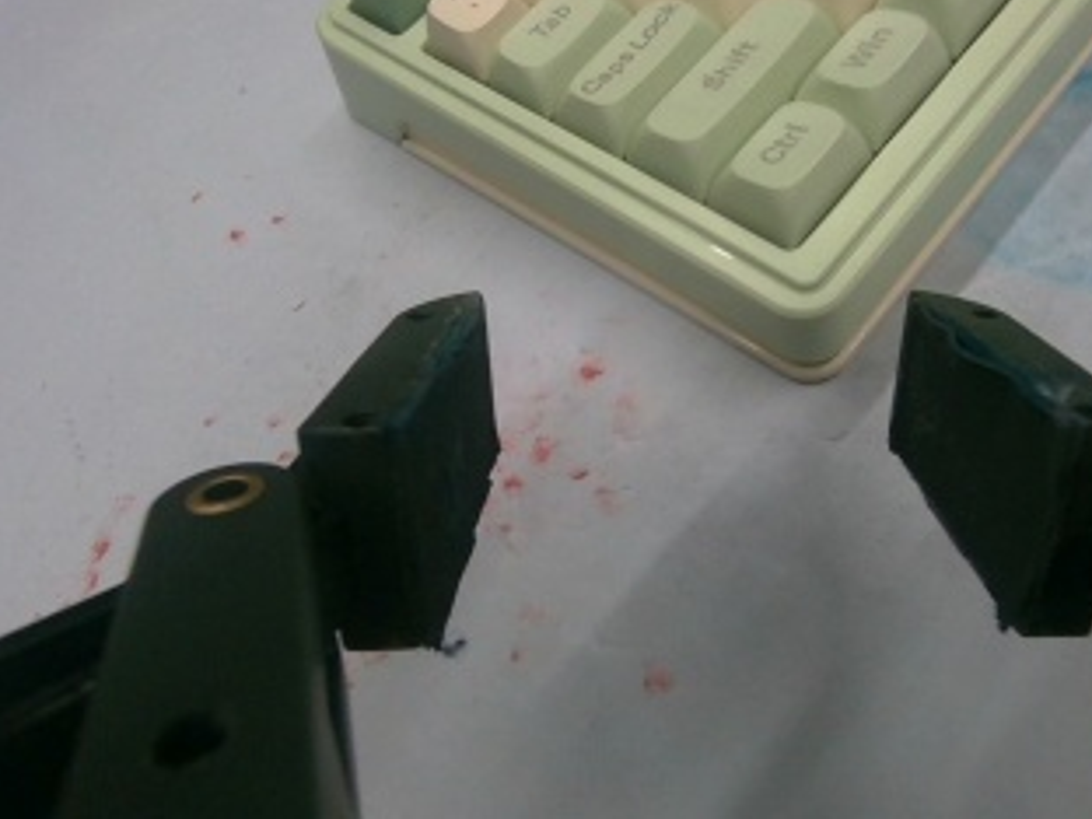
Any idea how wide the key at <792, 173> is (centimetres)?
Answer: 1.6 centimetres
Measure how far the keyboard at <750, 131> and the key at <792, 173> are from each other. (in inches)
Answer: 0.6 inches
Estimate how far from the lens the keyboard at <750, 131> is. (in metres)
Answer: 0.128 metres
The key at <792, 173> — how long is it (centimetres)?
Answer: 2.2 centimetres
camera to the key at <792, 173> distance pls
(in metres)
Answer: 0.118 metres
